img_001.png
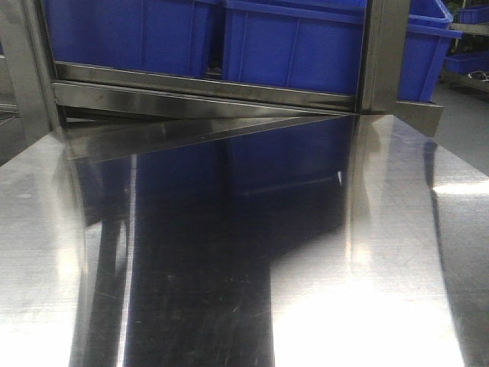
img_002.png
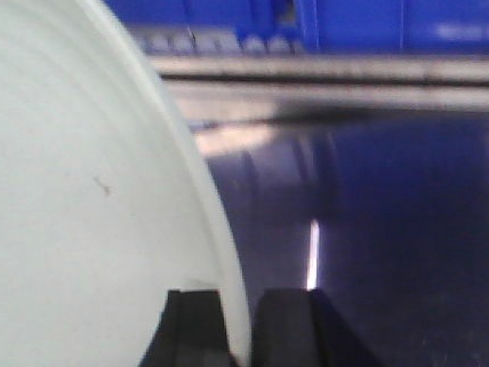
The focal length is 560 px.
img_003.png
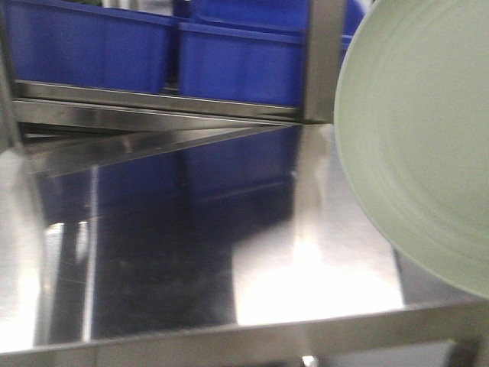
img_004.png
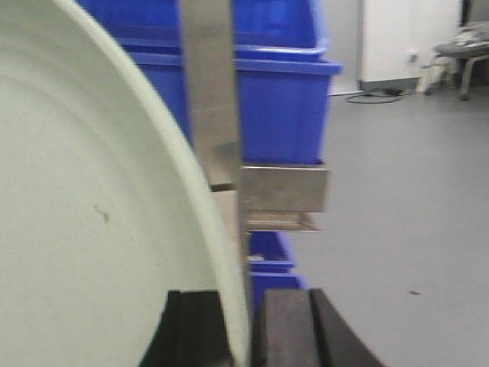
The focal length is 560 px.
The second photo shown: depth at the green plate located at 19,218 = 6.2 in.
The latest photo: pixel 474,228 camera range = 83.9 in.
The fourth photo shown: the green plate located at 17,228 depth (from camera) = 6.3 in.
